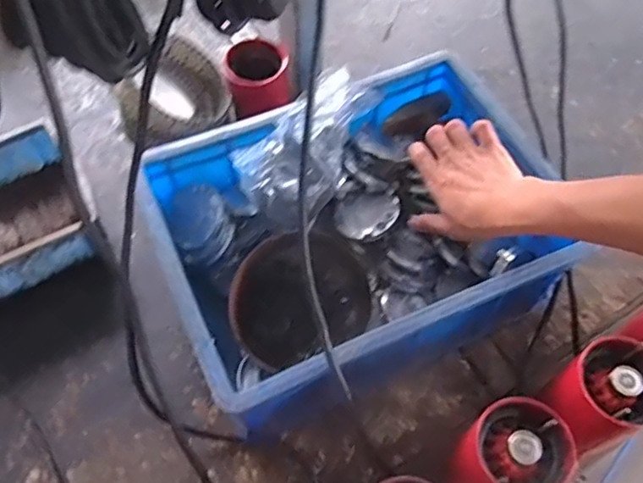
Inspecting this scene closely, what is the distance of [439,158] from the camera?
0.639m

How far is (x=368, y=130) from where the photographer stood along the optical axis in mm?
715

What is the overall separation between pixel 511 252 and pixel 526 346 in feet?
0.357

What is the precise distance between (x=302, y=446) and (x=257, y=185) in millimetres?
274

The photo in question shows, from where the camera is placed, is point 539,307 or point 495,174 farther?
point 539,307

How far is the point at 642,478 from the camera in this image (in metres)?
1.379

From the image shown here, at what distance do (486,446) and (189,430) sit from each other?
0.303 metres

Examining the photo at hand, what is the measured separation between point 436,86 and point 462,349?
321 millimetres

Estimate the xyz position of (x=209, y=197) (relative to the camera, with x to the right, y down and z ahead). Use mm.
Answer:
(-122, -48, 656)

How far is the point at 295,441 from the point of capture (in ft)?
2.058

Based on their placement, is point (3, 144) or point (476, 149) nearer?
point (476, 149)

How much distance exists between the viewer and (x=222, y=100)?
0.807 m

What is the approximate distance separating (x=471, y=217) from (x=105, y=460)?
1.470ft

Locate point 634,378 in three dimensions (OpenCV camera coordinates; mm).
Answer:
(263, 114, 506)

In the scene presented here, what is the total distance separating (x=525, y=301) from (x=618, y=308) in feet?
0.380

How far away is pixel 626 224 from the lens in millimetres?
458

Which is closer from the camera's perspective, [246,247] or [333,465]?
[333,465]

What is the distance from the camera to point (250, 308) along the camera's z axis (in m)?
0.668

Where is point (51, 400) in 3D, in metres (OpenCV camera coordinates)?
(-0.297, 0.174, 0.664)

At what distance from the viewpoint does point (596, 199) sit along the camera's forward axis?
0.475 metres

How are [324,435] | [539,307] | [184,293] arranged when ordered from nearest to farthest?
[184,293], [324,435], [539,307]

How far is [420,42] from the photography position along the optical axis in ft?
3.061

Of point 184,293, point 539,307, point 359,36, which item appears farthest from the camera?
point 359,36
